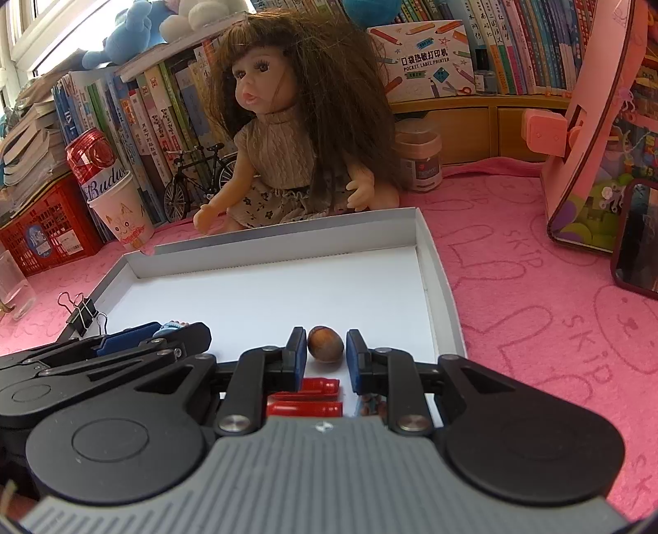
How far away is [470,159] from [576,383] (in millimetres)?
296

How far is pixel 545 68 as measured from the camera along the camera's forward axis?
27.8 centimetres

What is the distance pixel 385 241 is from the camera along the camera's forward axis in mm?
240

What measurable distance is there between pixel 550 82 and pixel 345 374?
1.504ft

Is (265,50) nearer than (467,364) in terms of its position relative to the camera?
No

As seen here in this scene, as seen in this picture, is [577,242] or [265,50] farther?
[265,50]

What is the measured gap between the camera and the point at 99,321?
23.7 cm

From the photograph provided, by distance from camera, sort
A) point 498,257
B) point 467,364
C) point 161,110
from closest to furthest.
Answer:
point 467,364 → point 498,257 → point 161,110

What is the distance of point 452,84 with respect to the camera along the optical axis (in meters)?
0.297

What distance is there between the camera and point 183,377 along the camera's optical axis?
0.256ft

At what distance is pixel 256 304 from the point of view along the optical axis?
0.740ft

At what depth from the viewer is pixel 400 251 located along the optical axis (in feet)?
0.776

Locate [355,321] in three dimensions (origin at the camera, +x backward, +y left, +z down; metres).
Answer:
(-0.192, -0.019, 0.038)

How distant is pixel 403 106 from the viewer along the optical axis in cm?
31.4

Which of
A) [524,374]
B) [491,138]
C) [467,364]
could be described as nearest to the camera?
[467,364]

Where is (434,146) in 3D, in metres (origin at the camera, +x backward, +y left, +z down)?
(-0.293, -0.115, -0.122)

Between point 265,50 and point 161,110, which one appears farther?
point 161,110

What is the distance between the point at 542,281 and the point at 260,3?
0.434 metres

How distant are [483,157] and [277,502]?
397 millimetres

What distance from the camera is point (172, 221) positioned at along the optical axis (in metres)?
0.418

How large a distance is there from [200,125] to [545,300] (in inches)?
17.73

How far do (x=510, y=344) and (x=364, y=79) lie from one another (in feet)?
0.752

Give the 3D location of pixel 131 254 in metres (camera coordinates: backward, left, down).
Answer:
(-0.283, 0.209, -0.009)
